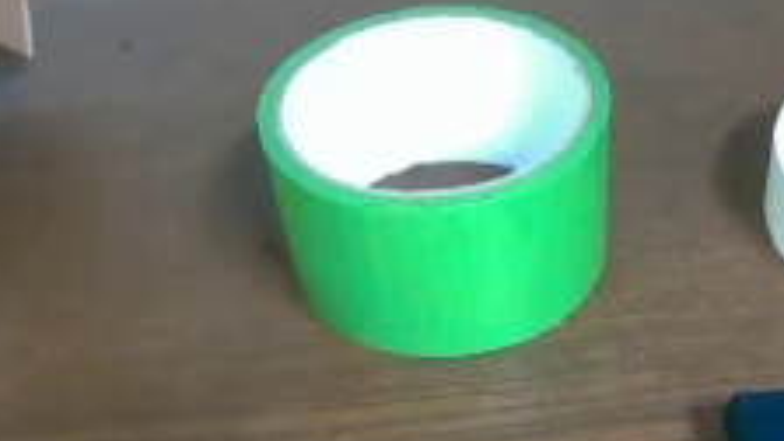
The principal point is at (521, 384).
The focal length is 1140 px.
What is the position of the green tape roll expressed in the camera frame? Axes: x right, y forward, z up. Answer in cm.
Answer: -1.9, 27.7, 2.7
